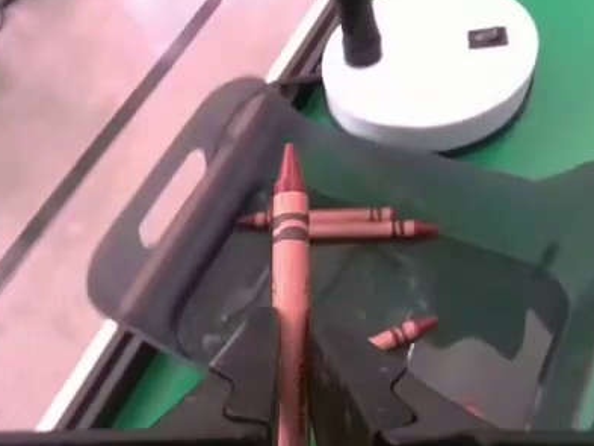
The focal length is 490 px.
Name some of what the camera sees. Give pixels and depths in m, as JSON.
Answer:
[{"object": "red crayon", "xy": [289, 256], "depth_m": 0.107}]

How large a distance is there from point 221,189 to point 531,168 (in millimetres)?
172

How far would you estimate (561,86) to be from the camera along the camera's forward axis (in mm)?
309

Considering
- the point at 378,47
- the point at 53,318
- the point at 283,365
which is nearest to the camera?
the point at 283,365

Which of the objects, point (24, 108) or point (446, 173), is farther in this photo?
point (24, 108)

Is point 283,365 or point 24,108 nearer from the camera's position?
point 283,365

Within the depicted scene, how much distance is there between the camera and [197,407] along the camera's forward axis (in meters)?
0.061

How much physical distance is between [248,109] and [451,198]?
0.109 meters

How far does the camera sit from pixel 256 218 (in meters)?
0.286

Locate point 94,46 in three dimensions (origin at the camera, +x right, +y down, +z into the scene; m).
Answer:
(-0.806, -0.702, 1.897)

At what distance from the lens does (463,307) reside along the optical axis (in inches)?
9.79

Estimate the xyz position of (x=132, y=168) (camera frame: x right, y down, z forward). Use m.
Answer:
(-0.522, -0.172, 1.511)

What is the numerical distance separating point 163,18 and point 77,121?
0.550m

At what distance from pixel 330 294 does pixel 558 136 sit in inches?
6.21

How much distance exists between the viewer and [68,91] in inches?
70.13

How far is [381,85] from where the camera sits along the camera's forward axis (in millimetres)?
297

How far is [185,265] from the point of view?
266mm

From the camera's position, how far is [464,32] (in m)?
0.304
